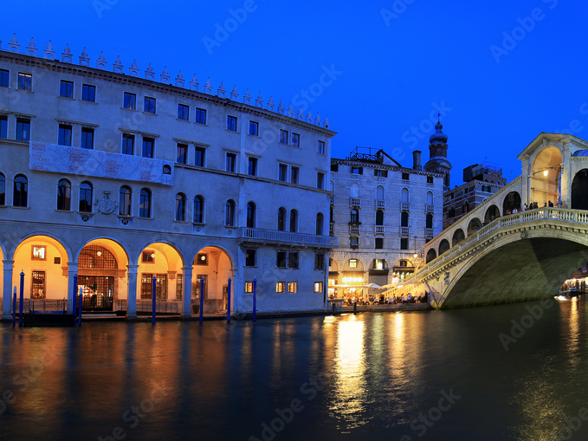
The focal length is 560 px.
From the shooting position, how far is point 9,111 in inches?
1118

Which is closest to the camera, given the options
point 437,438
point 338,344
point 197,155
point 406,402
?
point 437,438

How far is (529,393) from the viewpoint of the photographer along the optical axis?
11227mm

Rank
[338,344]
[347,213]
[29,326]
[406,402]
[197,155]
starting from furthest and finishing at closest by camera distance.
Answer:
[347,213], [197,155], [29,326], [338,344], [406,402]

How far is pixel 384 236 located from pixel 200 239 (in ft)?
71.0

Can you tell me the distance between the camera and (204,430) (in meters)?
9.37

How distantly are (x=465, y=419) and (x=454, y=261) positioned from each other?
1125 inches

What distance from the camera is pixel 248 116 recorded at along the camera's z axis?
3460 cm

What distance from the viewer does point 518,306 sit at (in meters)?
42.0

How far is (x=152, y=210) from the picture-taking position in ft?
103

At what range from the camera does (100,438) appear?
9.02m

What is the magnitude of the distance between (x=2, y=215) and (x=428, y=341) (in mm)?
20731

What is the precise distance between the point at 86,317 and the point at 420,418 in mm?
24431

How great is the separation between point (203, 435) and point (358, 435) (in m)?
2.47

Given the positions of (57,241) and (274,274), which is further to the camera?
(274,274)

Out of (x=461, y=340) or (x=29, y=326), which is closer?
(x=461, y=340)

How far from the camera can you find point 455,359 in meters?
16.1

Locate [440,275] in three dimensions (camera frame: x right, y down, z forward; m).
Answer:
(10.19, 3.86, 38.59)

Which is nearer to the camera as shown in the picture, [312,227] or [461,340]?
[461,340]

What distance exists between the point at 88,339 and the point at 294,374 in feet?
36.5

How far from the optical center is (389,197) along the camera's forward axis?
49.7 meters

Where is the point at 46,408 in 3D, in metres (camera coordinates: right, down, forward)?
(-4.52, 3.45, 10.79)

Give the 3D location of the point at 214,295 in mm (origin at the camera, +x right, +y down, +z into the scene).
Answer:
(-5082, 4858, 36966)
